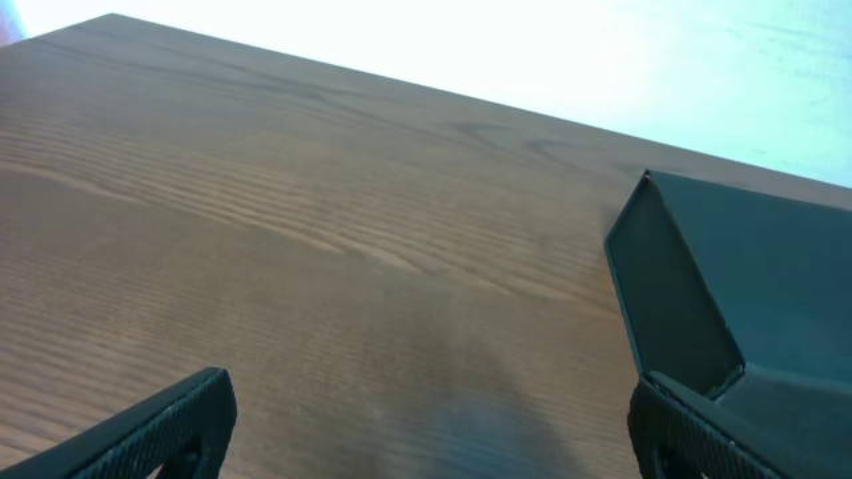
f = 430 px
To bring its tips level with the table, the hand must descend 14.8 cm.
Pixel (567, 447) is 0.0 cm above the table.
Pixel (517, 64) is 5.1 cm above the table.
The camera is 23.6 cm above the table.
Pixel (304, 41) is 1.8 cm above the table.
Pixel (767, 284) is 8.3 cm above the table.
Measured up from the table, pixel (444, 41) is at 5.8 cm.
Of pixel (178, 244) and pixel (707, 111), pixel (707, 111) is higher.
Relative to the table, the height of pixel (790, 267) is 8.4 cm.
